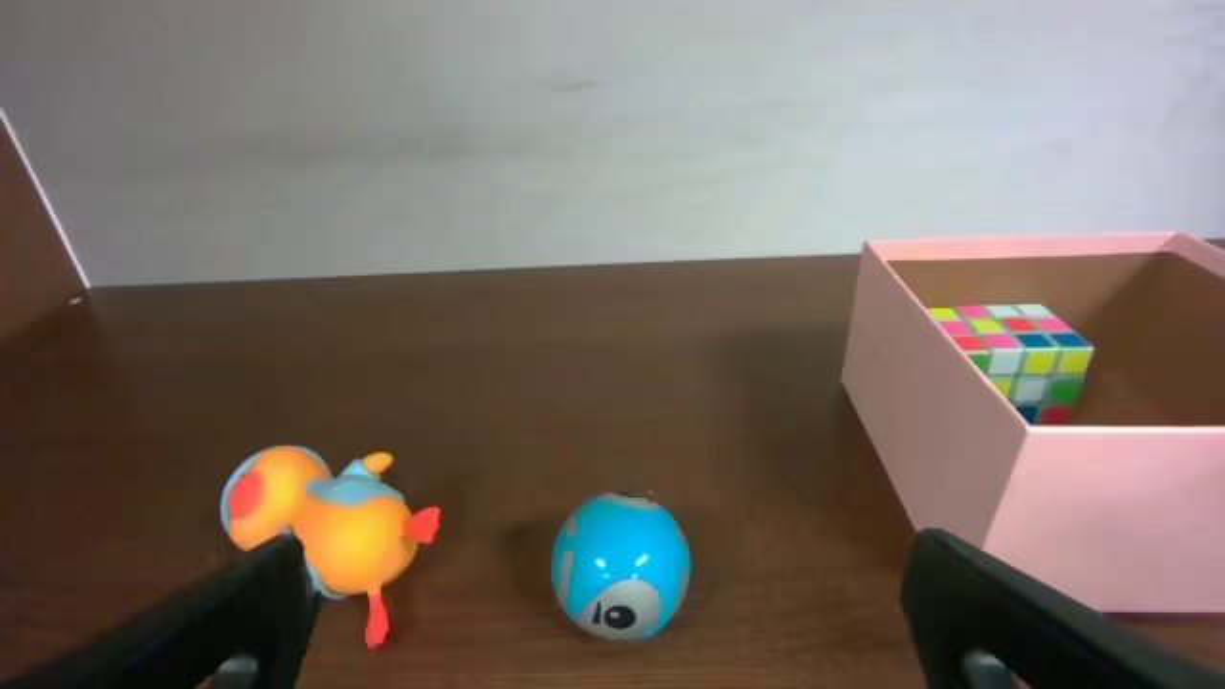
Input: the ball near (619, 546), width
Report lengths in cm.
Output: Just about 5.6 centimetres.
